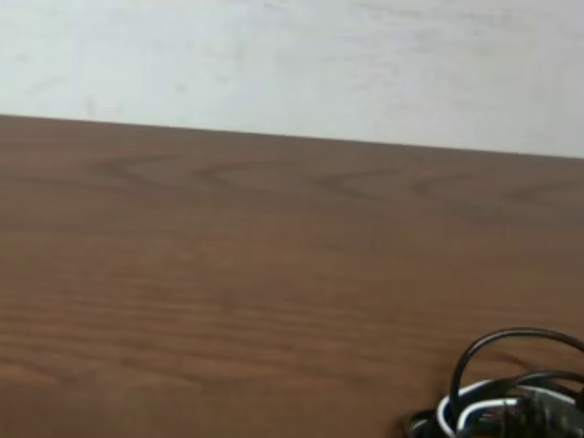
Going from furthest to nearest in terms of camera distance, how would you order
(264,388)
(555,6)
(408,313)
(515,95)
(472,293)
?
(515,95) → (555,6) → (472,293) → (408,313) → (264,388)

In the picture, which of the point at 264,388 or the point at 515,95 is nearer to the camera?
the point at 264,388

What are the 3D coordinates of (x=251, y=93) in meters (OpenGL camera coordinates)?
(-0.043, 0.129, -0.607)

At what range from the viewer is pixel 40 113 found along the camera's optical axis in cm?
57.4

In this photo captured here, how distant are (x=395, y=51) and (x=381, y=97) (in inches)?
1.92

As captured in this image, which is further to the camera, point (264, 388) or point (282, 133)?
point (282, 133)

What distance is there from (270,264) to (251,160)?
168 millimetres

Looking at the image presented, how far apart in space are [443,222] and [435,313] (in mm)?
132

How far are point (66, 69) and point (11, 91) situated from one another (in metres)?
0.060

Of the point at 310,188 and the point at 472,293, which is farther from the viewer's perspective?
the point at 310,188

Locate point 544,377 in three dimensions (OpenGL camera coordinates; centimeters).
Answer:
(14.8, -9.4, -36.5)

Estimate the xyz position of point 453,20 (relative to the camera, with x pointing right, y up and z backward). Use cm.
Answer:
(16.0, 19.9, -61.0)

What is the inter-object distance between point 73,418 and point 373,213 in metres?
0.312

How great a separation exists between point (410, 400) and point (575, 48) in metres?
0.481

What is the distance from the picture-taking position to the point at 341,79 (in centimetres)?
61.8

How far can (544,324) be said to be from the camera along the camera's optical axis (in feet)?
1.388

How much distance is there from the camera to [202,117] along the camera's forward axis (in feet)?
2.000

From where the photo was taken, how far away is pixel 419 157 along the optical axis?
64.1 centimetres

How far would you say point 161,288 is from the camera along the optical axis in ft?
1.262

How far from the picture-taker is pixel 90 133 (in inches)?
22.19

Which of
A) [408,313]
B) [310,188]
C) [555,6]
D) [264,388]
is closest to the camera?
[264,388]

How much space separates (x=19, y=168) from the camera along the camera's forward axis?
48.7 cm

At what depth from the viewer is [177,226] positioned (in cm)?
45.1
